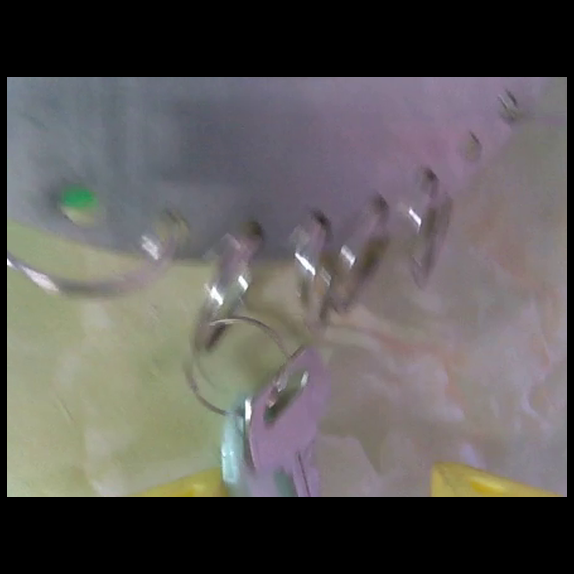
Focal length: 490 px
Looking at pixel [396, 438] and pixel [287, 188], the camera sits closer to pixel [287, 188].
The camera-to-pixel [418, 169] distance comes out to 9.7 cm.
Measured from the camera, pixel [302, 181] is 8.8 cm away.
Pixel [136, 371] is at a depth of 9.0 cm.
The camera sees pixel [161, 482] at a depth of 10.1 cm.
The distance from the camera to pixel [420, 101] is 9.3 cm.
